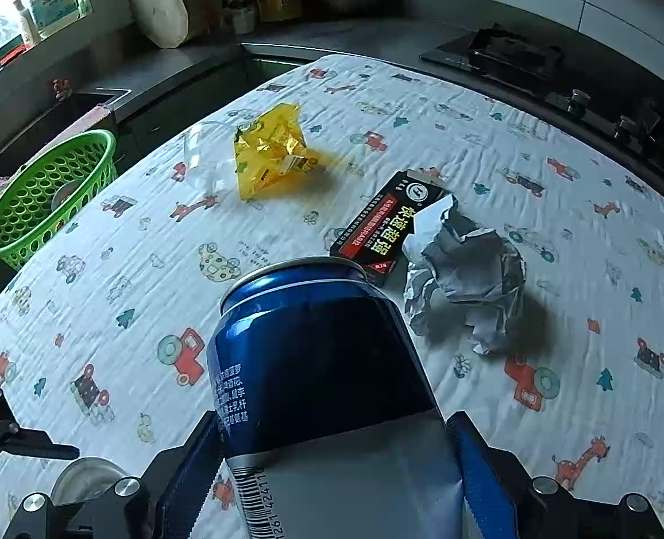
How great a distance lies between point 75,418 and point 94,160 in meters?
0.48

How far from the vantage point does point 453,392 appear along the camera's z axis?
0.20 metres

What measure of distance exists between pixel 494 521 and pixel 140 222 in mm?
363

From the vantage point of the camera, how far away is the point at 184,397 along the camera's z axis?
8.21 inches

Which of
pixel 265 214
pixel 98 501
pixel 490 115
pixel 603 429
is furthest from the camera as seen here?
pixel 490 115

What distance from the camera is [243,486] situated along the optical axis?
7.7cm

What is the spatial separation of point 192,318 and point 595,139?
25.50 inches

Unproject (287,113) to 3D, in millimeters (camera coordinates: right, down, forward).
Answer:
(-43, -155, 323)

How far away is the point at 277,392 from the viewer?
0.08 m

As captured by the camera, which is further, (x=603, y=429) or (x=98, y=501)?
(x=603, y=429)

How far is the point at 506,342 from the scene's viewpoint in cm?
20.9

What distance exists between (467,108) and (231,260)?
1.241ft

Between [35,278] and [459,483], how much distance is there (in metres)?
0.42

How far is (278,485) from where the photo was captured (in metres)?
0.07

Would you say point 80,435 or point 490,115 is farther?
point 490,115

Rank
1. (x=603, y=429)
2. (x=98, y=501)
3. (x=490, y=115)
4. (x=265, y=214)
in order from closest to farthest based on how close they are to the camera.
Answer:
(x=98, y=501) < (x=603, y=429) < (x=265, y=214) < (x=490, y=115)

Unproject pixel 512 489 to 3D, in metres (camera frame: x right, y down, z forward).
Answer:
(0.043, 0.049, 0.063)

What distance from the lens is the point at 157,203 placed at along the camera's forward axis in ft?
1.09

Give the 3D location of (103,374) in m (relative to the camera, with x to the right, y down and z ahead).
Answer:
(-0.175, 0.073, 0.220)

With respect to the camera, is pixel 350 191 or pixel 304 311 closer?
pixel 304 311

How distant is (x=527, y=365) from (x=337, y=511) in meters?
0.19

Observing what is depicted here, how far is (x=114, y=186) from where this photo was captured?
14.42 inches

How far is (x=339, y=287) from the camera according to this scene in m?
0.10
